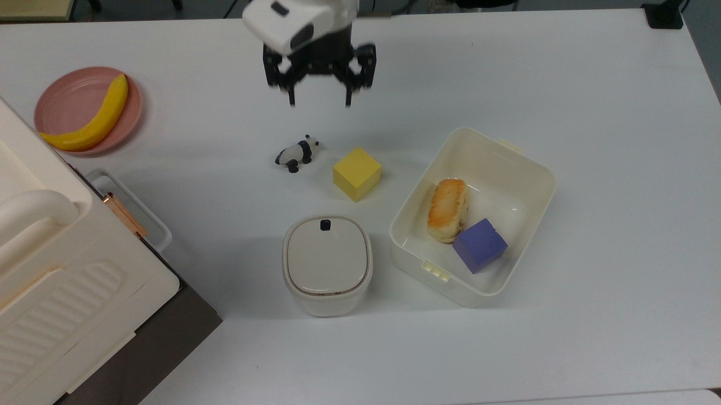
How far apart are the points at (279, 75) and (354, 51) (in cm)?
10.8
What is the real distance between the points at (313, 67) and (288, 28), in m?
0.12
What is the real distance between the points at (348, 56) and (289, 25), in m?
0.13
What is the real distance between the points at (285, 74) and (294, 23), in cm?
16.9
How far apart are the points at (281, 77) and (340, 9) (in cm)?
17.0
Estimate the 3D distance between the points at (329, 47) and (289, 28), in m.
0.08
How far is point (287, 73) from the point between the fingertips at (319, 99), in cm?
6.6
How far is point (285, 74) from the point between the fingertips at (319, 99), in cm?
6.7
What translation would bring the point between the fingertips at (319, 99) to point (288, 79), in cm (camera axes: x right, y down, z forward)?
-3.6, -1.4, -5.9
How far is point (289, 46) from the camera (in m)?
0.52
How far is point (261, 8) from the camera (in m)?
0.52
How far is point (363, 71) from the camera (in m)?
0.65
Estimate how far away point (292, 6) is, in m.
0.51
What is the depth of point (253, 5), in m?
0.52
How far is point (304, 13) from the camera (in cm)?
50.9
